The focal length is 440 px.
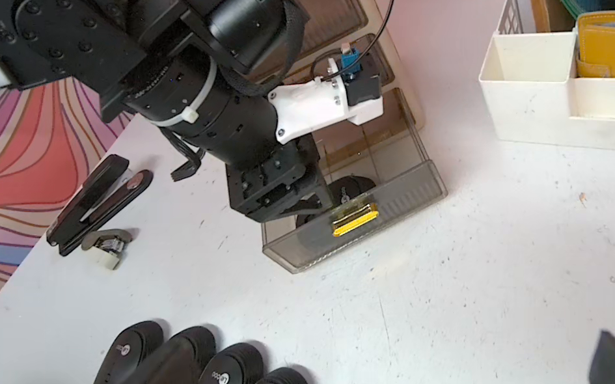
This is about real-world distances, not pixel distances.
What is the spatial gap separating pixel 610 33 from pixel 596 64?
3.4 cm

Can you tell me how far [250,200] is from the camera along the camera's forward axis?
0.372m

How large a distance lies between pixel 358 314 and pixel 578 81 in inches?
11.95

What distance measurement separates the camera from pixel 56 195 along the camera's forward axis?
87.1cm

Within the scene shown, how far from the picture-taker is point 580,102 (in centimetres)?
38.2

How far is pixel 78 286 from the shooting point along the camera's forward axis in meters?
0.692

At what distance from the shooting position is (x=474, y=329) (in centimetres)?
38.8

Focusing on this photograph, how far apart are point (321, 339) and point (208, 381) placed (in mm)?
109

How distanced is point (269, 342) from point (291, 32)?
0.310 meters

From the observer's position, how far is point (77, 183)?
0.895m

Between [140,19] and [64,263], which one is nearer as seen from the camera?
[140,19]

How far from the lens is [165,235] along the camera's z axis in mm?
659

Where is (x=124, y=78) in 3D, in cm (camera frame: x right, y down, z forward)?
(-11.1, -6.9, 29.6)

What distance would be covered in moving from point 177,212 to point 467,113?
0.420 metres

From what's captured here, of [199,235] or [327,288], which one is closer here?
[327,288]

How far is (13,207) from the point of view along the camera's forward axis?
83.0 centimetres

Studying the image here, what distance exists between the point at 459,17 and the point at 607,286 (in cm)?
41.4

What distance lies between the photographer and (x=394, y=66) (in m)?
0.454

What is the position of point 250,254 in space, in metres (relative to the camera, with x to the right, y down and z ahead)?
(-0.061, 0.064, 0.566)

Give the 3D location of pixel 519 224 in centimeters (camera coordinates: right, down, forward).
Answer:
(20.9, 3.1, 41.0)

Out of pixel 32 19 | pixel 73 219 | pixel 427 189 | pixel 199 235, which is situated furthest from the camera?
pixel 73 219

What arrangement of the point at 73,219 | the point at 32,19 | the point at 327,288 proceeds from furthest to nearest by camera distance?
the point at 73,219, the point at 327,288, the point at 32,19

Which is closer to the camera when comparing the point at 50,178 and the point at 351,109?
the point at 351,109
